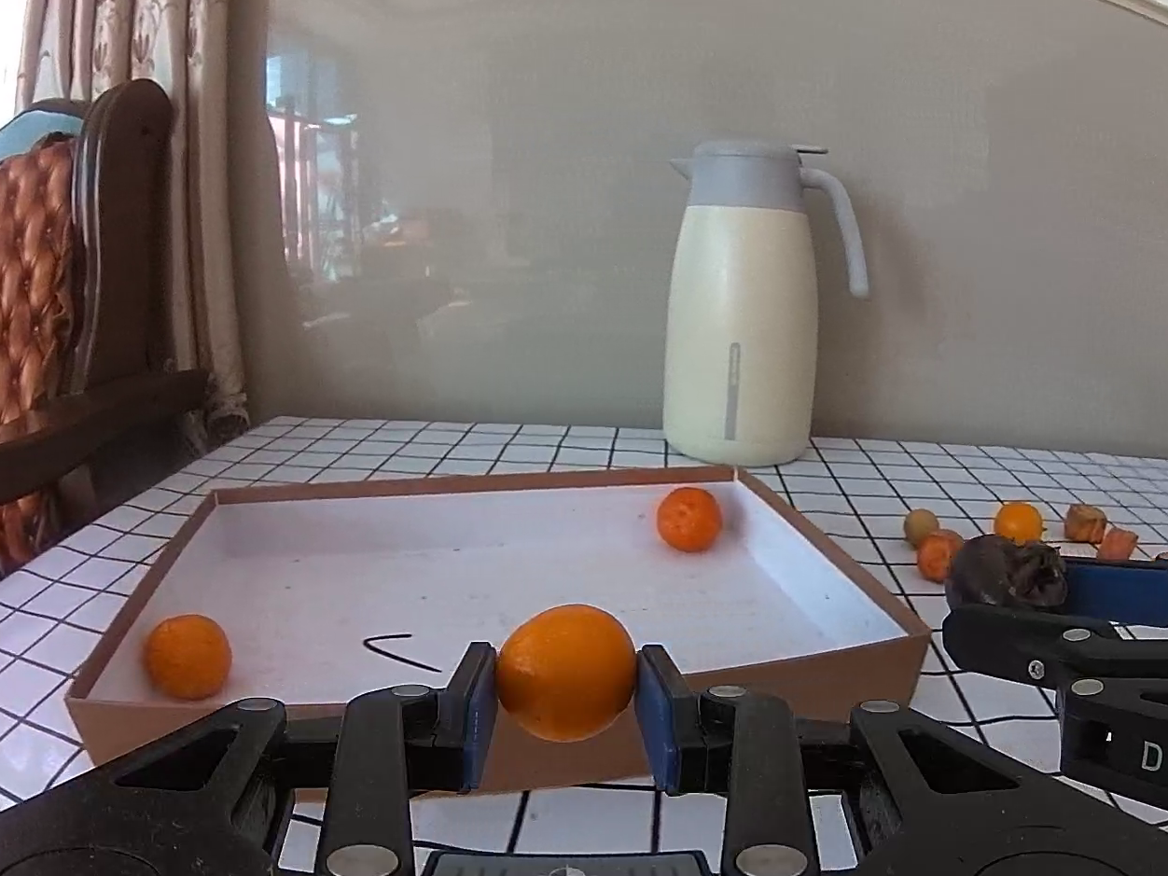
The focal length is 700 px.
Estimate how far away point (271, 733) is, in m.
0.09
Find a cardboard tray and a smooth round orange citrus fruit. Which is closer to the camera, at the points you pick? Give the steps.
Cardboard tray: pixel (337, 591), depth ≈ 36.5 cm
Smooth round orange citrus fruit: pixel (689, 520), depth ≈ 40.4 cm
Compare the depths: 36.5 < 40.4
Closer to the camera: cardboard tray
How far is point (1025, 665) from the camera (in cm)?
14.1
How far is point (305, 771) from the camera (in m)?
0.09
